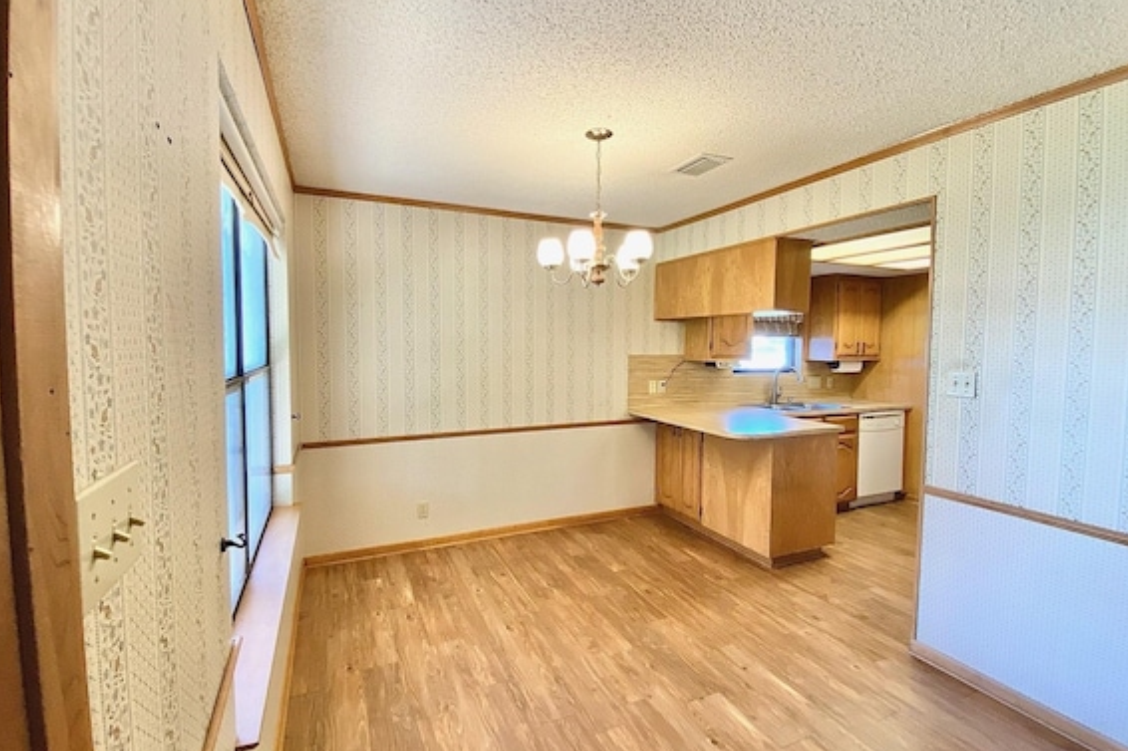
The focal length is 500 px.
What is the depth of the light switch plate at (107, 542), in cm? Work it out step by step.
Endpoints: (137, 463), (85, 605)
Real size ≈ 15.2 cm
Apparent size = √((137 − 85)² + (605 − 463)²) = 151 px
Depth = focal length × real size / apparent size = 500 × 15.2 / 151 = 50.3 cm
